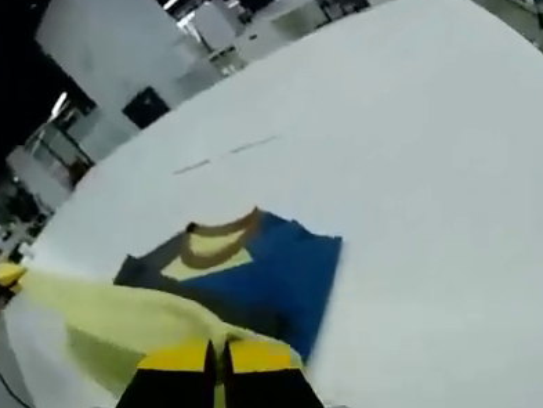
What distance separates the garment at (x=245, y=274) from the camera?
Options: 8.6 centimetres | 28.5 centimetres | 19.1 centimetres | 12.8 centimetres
28.5 centimetres
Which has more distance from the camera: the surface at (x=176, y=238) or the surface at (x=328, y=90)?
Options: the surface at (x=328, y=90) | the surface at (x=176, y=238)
the surface at (x=328, y=90)
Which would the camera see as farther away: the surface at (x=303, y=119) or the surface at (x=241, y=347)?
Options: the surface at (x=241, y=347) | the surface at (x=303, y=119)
the surface at (x=303, y=119)
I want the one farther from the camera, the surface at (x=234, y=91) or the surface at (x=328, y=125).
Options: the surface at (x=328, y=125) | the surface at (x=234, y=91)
the surface at (x=234, y=91)
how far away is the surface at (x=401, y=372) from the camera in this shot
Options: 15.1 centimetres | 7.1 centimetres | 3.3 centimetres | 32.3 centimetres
15.1 centimetres
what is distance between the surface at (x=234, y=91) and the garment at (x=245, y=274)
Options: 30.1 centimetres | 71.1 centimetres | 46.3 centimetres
71.1 centimetres
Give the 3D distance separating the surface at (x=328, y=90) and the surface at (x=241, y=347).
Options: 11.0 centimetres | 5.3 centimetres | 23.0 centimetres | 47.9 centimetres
47.9 centimetres
